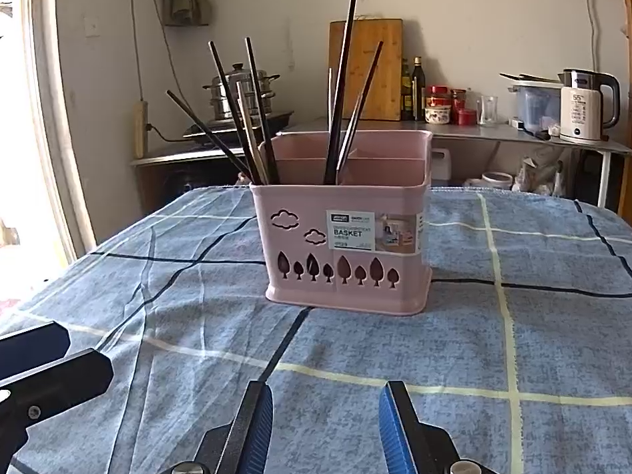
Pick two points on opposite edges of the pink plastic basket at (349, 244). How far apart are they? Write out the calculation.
Actual size ≈ 14.0 cm
Edge pixels: (257, 222), (423, 223)
Size in pixels = √((423 - 257)² + (223 - 222)²) = 166 px
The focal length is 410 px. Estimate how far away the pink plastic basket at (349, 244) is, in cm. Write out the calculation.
Distance = focal length · actual size / size in pixels = 410 · 14.0 / 166 = 34.6 cm
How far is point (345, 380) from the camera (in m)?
0.276
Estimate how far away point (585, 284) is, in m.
0.353
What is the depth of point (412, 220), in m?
0.307
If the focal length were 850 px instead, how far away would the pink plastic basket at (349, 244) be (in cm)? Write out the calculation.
Distance = focal length · actual size / size in pixels = 850 · 14.0 / 166 = 71.7 cm
